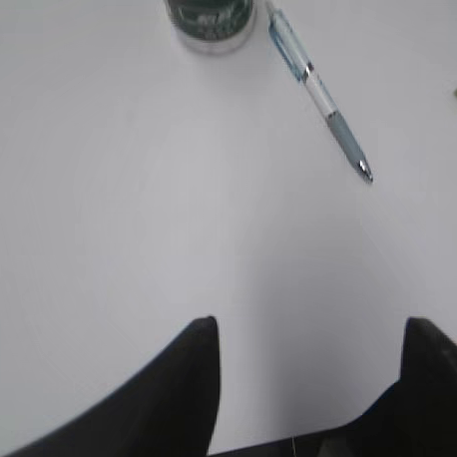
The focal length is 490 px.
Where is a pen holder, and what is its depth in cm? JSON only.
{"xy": [213, 27], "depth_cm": 31.0}
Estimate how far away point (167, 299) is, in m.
0.337
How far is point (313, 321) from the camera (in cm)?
34.2
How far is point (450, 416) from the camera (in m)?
0.086
